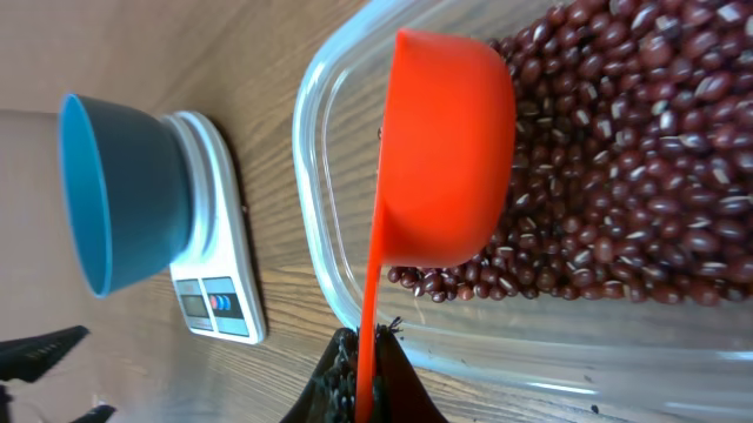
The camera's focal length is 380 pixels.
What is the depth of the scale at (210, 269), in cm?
35.0
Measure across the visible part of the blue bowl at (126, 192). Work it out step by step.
True size ~ 13.6 cm
Edge pixels: (116, 105), (137, 280)
Apparent size = sqrt((137 - 116)**2 + (280 - 105)**2) = 176 px
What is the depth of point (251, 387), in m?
0.366
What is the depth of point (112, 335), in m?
0.769
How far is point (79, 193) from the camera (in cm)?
36.8
